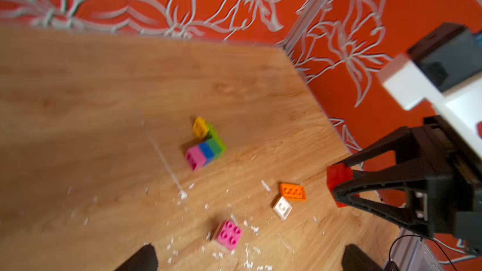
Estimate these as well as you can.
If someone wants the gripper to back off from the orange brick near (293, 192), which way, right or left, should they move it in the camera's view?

left

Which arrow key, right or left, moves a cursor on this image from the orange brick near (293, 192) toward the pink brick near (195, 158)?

left

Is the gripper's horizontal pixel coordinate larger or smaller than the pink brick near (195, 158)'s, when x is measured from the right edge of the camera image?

smaller

